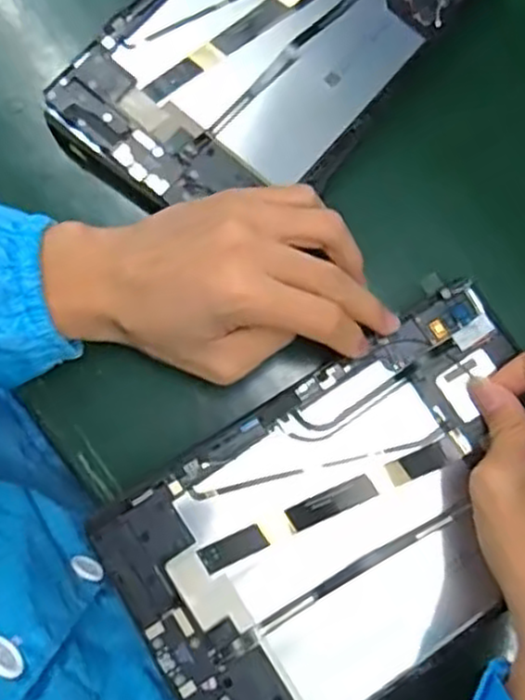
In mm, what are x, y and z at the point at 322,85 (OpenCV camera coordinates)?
(35, -154, 411)

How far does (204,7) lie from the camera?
1.365ft

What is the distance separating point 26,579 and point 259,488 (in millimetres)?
118

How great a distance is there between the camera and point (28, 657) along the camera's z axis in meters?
0.309

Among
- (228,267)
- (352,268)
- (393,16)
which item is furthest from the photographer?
(393,16)

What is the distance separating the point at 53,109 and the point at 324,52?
159mm

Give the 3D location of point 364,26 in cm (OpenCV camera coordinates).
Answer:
(6.0, -19.1, 41.4)

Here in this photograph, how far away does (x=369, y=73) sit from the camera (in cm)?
41.0

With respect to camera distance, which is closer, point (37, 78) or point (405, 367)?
point (405, 367)

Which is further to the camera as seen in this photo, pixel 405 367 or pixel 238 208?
pixel 405 367

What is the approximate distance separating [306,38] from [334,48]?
0.057ft

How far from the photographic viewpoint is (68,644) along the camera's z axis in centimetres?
34.6

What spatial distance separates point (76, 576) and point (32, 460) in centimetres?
14.2

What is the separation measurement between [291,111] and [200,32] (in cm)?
7.2

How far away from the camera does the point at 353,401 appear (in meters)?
0.390

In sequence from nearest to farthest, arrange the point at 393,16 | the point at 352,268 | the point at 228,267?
the point at 228,267 → the point at 352,268 → the point at 393,16

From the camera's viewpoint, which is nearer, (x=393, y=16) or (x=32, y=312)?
(x=32, y=312)

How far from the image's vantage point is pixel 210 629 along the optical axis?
14.61 inches

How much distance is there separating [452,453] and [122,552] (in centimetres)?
17.6

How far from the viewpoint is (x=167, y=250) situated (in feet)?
1.163

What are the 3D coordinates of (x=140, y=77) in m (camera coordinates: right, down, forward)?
(-0.071, -0.159, 0.412)

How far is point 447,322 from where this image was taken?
39.3 cm

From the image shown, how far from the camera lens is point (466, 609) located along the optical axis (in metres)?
0.375
